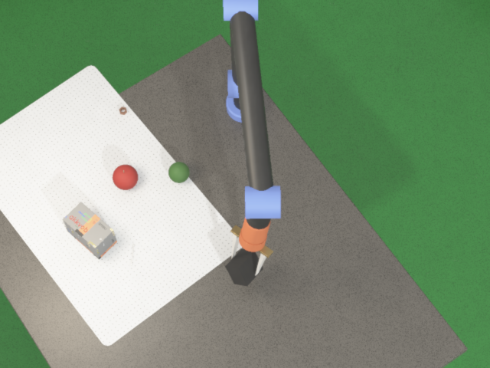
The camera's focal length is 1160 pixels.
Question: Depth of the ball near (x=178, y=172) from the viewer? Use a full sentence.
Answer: From the lens, the ball near (x=178, y=172) is about 3.04m away.

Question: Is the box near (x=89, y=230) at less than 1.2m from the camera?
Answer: No

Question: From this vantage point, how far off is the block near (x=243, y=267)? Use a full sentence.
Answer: The distance from the camera to the block near (x=243, y=267) is 2.87m.

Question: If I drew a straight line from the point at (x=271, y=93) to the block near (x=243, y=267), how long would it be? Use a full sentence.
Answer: The distance separating the point at (x=271, y=93) and the block near (x=243, y=267) is roughly 1.39m.

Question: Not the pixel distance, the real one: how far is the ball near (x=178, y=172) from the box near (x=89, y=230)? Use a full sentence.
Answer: From the ball near (x=178, y=172) to the box near (x=89, y=230) it is 0.28m.

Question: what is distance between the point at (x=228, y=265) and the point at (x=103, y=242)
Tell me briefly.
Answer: Straight-line distance, the point at (x=228, y=265) to the point at (x=103, y=242): 0.33m.

